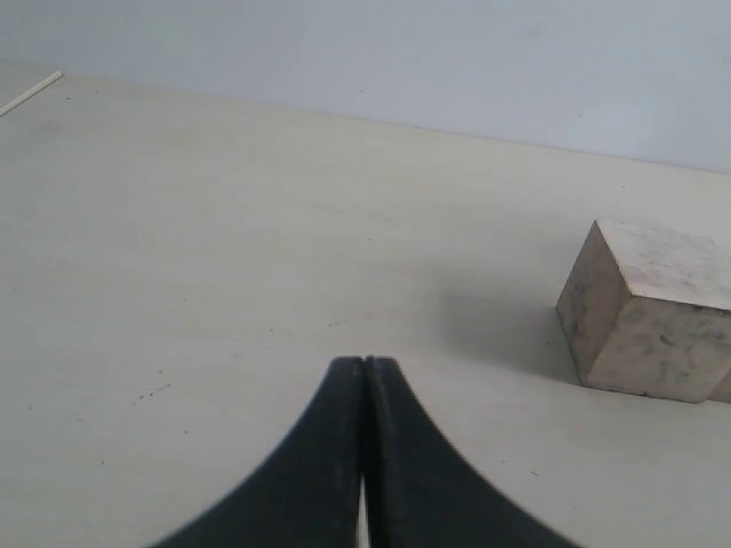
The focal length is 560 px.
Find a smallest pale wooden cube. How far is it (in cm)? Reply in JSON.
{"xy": [643, 307], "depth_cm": 30.6}
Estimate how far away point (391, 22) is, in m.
0.607
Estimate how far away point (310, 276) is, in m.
0.411
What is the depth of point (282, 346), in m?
0.352
